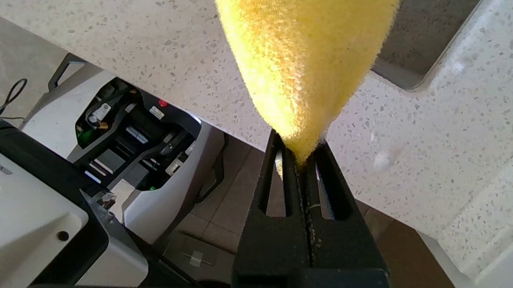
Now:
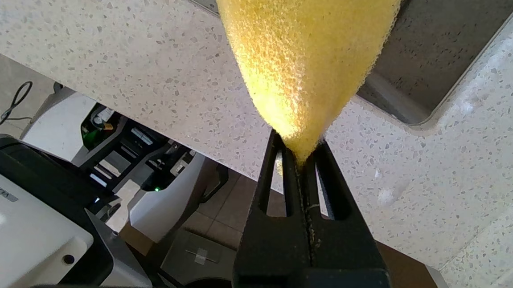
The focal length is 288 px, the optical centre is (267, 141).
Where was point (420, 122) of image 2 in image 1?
[413, 86]
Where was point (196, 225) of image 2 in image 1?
[191, 228]
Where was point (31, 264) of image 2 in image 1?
[26, 230]
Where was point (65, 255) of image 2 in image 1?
[59, 231]
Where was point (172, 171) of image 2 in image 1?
[167, 170]
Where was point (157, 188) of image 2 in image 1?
[151, 188]
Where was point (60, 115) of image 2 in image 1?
[55, 113]
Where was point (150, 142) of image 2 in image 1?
[145, 141]
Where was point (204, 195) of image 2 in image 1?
[200, 195]
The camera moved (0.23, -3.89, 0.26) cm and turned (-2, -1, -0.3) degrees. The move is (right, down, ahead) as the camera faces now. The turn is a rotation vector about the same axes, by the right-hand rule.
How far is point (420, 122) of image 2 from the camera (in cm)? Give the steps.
Same point in image 1: (413, 86)
Lens distortion: small
Corrected for the turn = (413, 86) rotated by (2, 1, 0.3) degrees = (421, 76)
Parallax in y = 76 − 122 = -46 px
Pixels from centre = 76 − 141 = -65 px
Depth = (focal length × move down − pixels from centre × move ahead) / parallax = (288 × (-3.89) − (-65) × 0.26) / (-46) = (-1120.32 − (-16.9)) / (-46) = -1103.42 / (-46) = 24.0 cm
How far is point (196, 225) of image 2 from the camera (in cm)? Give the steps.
Same point in image 1: (191, 228)
Lens distortion: small
Corrected for the turn = (191, 228) rotated by (2, 1, 0.3) degrees = (197, 216)
Parallax in y = 216 − 225 = -9 px, too small to triangulate
Depth ≈ 121.2 cm
